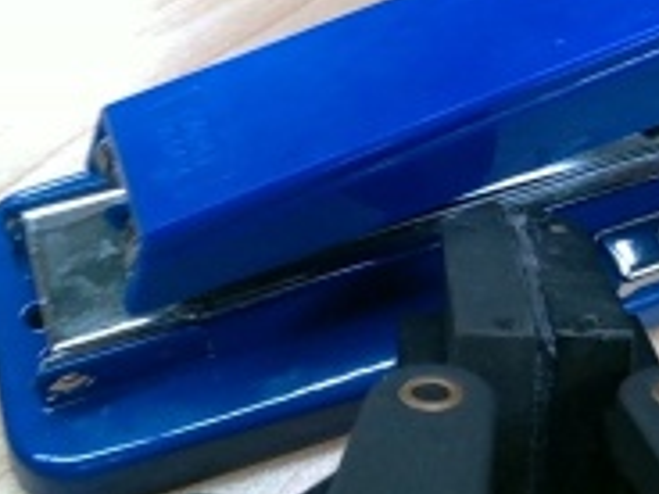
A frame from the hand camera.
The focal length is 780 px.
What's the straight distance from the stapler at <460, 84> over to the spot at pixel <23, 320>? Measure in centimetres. Around 6.6 centimetres.
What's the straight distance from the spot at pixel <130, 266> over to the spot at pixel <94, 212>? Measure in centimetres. Around 1.8 centimetres.
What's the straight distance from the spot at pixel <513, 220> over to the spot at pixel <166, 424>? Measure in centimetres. Around 5.2 centimetres.
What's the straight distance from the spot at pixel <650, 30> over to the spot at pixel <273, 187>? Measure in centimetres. Around 5.0 centimetres.
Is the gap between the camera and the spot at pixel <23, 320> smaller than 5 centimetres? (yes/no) No.
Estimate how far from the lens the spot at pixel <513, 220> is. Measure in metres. Around 0.084 metres.
